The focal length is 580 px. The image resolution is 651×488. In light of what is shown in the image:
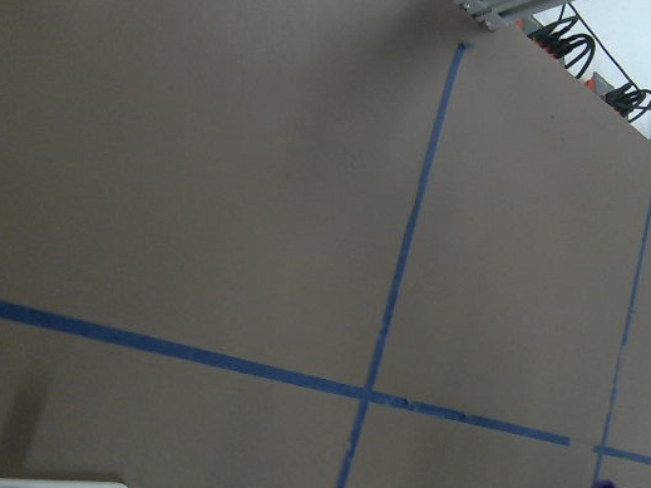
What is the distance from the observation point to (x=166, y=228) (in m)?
0.40

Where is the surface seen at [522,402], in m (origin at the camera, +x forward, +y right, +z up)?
(0.625, 0.209, -0.168)

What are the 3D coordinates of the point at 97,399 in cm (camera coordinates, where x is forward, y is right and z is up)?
(37.4, -14.5, -9.9)

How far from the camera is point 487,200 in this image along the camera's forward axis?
0.58 metres

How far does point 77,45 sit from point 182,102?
0.241ft

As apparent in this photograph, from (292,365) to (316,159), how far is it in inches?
6.43

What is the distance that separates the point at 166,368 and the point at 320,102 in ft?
0.77

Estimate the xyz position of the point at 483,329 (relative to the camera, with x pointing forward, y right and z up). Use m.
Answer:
(0.585, 0.158, -0.085)

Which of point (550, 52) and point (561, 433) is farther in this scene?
point (550, 52)

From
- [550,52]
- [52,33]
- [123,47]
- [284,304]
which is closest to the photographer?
[52,33]

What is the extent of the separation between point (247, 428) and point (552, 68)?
0.50 metres

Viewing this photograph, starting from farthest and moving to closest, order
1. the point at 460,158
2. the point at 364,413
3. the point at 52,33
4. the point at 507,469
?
1. the point at 507,469
2. the point at 460,158
3. the point at 364,413
4. the point at 52,33

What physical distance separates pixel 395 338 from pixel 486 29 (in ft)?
1.04

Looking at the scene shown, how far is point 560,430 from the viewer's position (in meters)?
0.67

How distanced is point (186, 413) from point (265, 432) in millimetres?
68

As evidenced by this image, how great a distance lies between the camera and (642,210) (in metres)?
0.76

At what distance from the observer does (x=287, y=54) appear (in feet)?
1.47

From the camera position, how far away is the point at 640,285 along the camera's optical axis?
0.76 meters

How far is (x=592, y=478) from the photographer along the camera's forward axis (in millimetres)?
710

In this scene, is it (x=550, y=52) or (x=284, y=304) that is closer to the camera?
(x=284, y=304)

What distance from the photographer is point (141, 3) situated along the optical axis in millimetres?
381

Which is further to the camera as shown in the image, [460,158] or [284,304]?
[460,158]

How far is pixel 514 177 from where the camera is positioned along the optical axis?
1.992 ft
